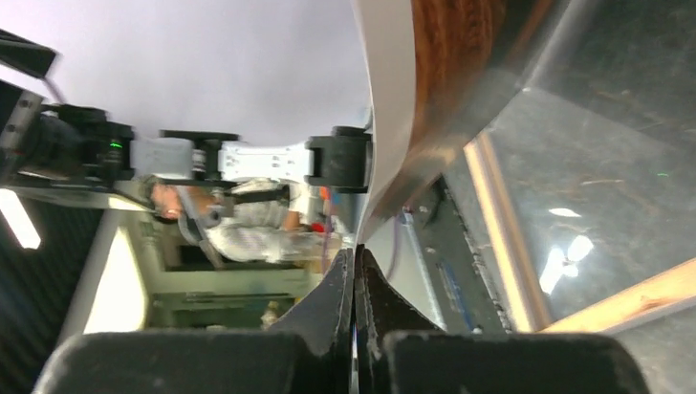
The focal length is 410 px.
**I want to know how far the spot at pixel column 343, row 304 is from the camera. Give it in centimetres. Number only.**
9.1

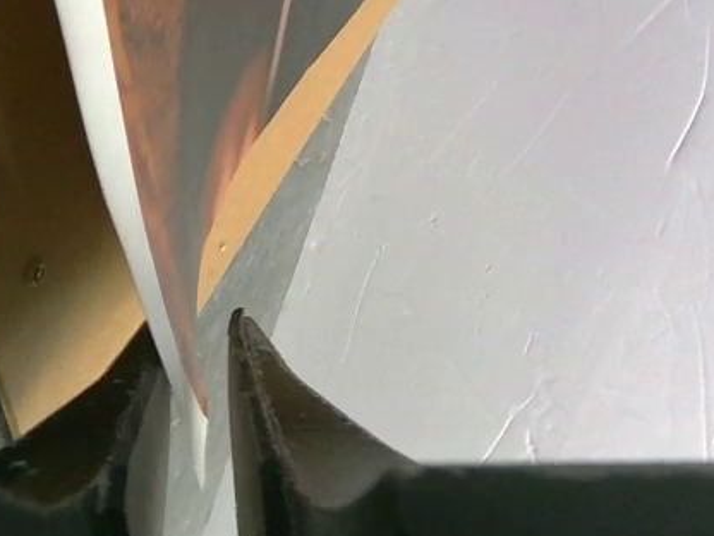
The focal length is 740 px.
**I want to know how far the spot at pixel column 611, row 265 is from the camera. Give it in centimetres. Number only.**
42.6

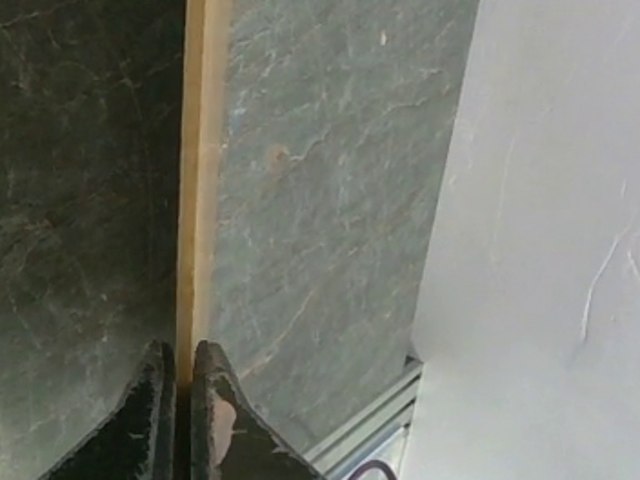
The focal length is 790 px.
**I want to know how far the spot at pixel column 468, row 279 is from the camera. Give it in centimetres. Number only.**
75.3

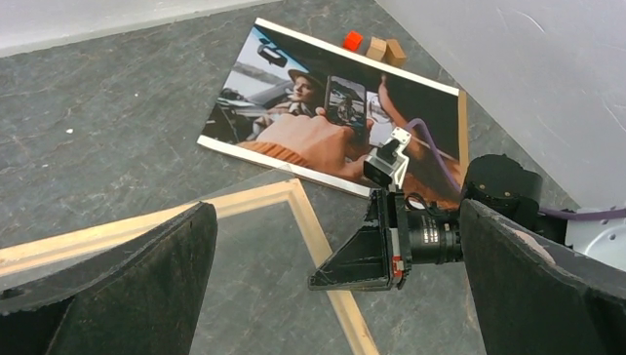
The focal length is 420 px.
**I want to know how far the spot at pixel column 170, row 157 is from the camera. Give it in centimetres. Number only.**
55.9

